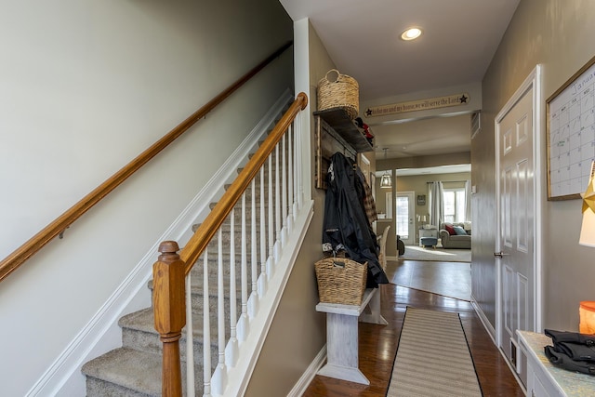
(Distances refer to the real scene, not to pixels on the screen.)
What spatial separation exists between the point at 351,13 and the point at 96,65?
1.72 meters

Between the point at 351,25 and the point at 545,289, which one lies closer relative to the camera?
the point at 545,289

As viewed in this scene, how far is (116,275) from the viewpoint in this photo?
5.91ft

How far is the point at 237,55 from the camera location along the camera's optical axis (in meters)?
3.01

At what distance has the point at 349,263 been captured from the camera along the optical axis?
2045mm

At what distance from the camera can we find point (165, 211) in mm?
2164

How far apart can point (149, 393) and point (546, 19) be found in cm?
282

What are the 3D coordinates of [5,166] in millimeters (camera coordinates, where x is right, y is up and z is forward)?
(-1337, 145, 1339)

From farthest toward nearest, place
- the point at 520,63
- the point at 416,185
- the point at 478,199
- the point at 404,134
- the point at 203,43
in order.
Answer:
the point at 416,185 → the point at 404,134 → the point at 478,199 → the point at 203,43 → the point at 520,63

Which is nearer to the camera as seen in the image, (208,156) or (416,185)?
(208,156)

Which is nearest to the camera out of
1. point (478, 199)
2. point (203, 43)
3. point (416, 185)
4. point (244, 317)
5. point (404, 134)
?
point (244, 317)

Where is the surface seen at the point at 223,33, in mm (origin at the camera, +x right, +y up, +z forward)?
(-714, 1598, 2826)

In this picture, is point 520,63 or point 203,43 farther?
point 203,43

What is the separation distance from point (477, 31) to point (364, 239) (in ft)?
6.17

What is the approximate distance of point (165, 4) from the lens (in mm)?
2203

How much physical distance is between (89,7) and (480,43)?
9.45ft

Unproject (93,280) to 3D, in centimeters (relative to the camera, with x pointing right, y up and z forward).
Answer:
(-117, -47, 167)

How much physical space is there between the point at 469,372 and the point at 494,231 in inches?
48.1

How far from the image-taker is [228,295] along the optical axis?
1766 mm

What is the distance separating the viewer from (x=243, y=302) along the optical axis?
55.4 inches

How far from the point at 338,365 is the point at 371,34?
2.57 metres

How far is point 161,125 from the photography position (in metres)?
2.14

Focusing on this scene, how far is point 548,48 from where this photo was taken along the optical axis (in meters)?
1.60
